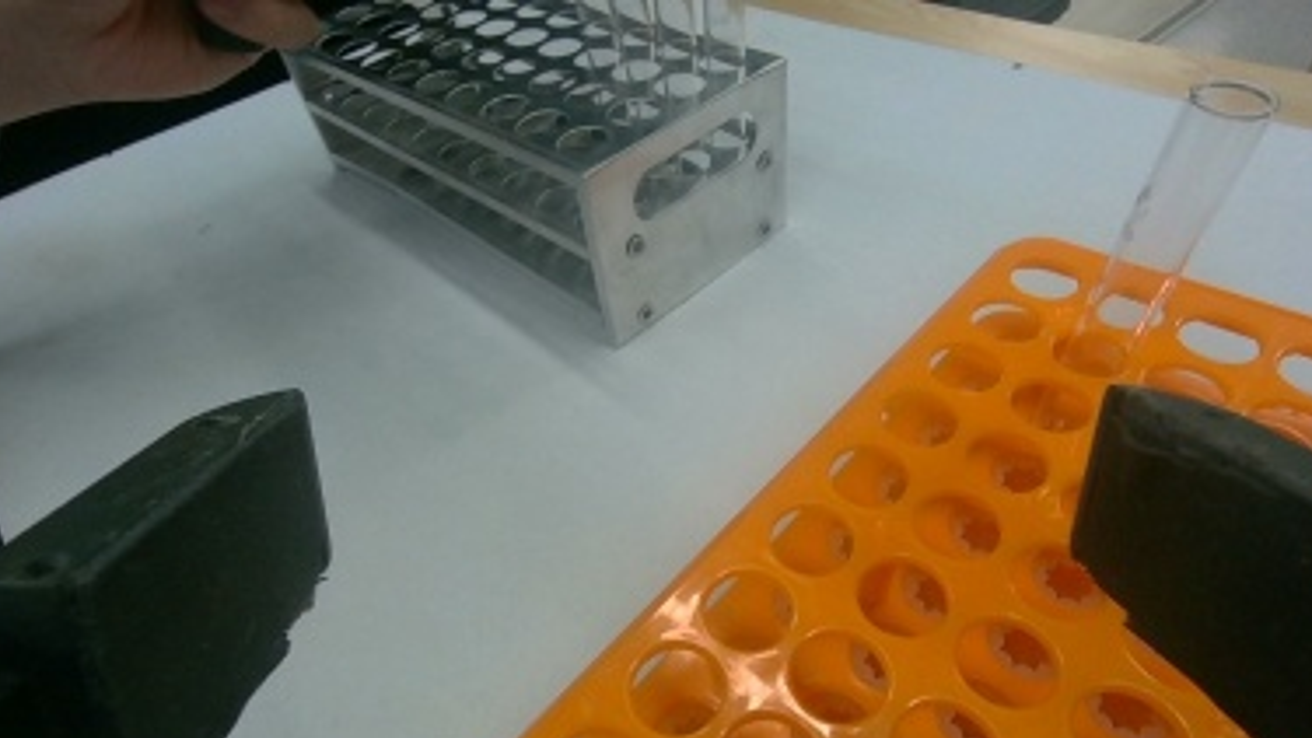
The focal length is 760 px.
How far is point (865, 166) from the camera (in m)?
0.356
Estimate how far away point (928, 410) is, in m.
0.191
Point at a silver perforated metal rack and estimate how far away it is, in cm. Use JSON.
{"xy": [568, 120], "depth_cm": 26.6}
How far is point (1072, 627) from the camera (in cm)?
14.6
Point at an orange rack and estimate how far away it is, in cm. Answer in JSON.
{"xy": [883, 676], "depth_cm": 14.7}
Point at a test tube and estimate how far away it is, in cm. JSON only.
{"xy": [1229, 110], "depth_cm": 14.4}
